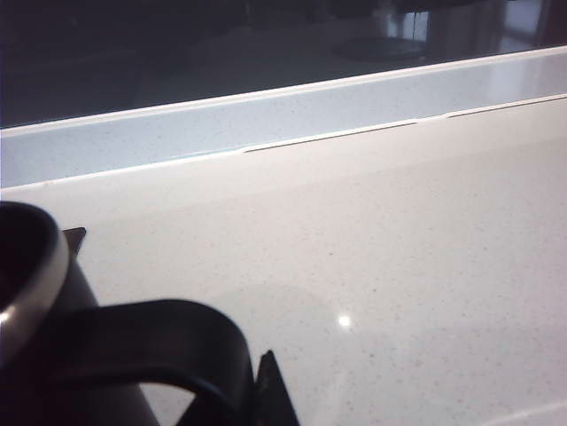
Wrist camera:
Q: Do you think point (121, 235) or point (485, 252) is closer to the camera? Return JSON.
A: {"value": "point (485, 252)"}
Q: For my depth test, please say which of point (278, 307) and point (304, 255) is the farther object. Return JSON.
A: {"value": "point (304, 255)"}
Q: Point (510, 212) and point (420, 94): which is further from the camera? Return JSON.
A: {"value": "point (420, 94)"}
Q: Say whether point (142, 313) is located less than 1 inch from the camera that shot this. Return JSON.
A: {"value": false}
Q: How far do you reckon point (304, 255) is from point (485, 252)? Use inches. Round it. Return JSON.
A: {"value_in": 4}
